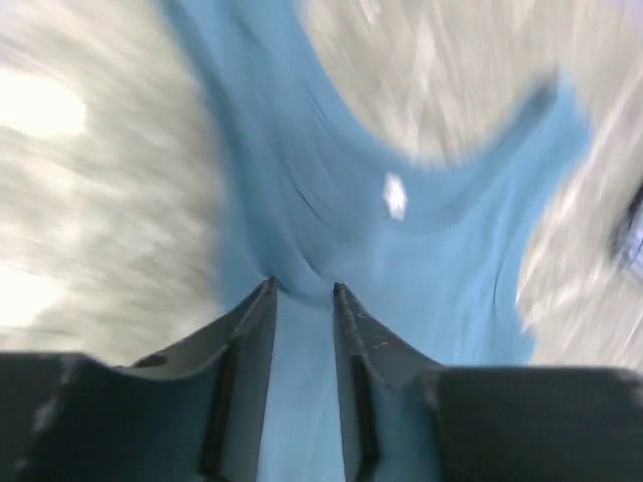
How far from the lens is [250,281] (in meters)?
0.222

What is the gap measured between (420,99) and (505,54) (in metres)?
0.077

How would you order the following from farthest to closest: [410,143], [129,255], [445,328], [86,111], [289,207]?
[445,328], [410,143], [289,207], [129,255], [86,111]

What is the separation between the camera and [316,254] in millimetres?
235

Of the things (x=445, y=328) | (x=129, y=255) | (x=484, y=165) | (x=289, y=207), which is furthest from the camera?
(x=445, y=328)

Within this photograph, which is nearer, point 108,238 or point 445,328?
point 108,238

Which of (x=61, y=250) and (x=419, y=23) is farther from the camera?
(x=419, y=23)

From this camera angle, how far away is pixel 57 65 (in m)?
0.161

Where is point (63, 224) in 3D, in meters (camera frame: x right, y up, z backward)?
(-0.116, 0.009, -0.176)

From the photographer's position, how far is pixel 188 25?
17.8 cm

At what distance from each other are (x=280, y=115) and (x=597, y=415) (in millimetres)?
198

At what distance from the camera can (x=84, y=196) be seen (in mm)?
177

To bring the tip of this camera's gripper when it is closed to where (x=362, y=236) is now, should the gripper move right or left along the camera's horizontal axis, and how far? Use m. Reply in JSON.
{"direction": "right", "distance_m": 0.032}

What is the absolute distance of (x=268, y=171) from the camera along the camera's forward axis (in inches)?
8.31

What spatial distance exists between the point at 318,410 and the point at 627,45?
37.2 centimetres

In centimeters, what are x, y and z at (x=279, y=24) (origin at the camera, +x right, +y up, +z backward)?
(-2.0, 10.9, -19.5)

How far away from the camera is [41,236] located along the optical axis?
173 millimetres

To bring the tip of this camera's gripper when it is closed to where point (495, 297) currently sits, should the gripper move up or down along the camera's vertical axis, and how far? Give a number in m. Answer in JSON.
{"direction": "down", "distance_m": 0.027}

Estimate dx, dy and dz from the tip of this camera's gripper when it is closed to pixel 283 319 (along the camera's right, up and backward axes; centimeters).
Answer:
(-1.6, -2.8, -8.8)

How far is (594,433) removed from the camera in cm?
3.0

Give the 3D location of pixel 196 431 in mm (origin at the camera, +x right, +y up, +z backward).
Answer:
(-18, -28, -58)

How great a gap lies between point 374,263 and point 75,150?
0.574 ft

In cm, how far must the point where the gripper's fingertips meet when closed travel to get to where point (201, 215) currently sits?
8.2

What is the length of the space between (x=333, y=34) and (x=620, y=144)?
0.292 m

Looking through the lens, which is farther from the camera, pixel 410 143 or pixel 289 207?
pixel 410 143

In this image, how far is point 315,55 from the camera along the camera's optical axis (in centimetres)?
20.7

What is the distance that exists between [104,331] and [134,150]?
0.091 m
